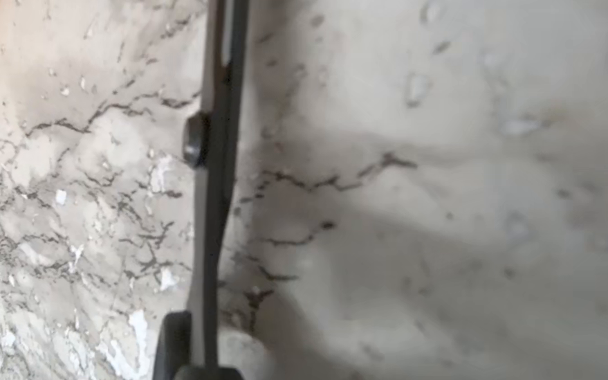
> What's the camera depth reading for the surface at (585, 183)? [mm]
The distance from the camera to the surface at (585, 183) comes out to 70 mm.
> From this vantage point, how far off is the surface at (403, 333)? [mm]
In this image, the depth of the surface at (403, 333) is roughly 84 mm.
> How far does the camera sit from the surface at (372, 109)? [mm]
The camera is separated from the surface at (372, 109) by 82 mm.
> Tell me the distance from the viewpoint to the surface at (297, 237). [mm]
From where the picture was taken, the surface at (297, 237) is about 91 mm away.
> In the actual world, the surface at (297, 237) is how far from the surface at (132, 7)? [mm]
Taking depth into account, the surface at (297, 237) and the surface at (132, 7) are 64 mm apart.
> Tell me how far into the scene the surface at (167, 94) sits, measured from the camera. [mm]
The scene depth at the surface at (167, 94) is 104 mm.
